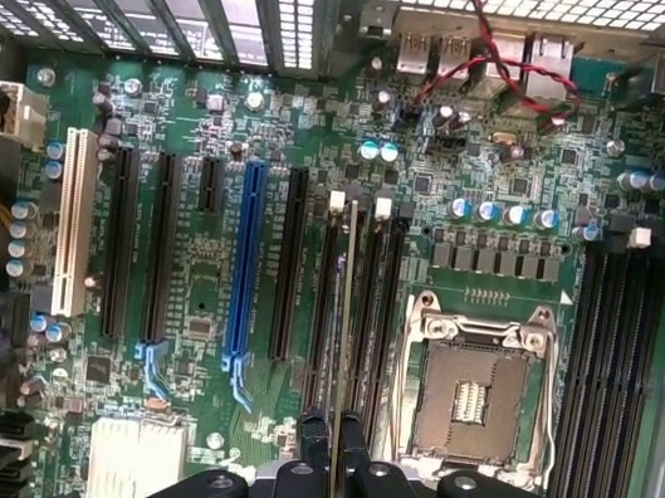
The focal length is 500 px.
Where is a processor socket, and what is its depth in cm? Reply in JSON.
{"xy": [473, 391], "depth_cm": 23.9}
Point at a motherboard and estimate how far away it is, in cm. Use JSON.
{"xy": [190, 309], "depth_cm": 24.1}
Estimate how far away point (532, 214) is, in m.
0.234
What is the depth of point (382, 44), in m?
0.225
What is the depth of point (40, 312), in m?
0.241
